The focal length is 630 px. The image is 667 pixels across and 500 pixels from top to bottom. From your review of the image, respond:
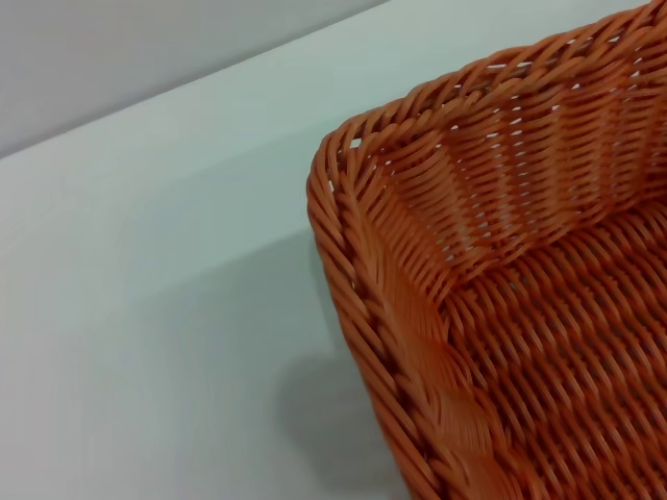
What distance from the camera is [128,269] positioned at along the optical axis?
0.369m

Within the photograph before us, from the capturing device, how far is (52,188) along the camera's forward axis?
0.404m

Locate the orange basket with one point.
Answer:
[417,345]

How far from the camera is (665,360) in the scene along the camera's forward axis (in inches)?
11.49

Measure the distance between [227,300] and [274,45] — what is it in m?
0.177

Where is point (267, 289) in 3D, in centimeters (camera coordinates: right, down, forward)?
(-3.3, 2.0, 34.8)

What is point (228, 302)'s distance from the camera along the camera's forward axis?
34.9 centimetres

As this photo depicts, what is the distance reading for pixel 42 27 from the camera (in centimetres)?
33.5

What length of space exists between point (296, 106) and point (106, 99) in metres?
0.116

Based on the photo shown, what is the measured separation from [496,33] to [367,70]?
80 millimetres

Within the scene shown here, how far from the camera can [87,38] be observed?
35.0 centimetres

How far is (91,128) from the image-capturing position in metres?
0.418

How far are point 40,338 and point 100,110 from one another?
5.73 inches

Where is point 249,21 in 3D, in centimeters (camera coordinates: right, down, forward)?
(-4.6, -14.0, 38.6)

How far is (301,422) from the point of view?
0.312 metres
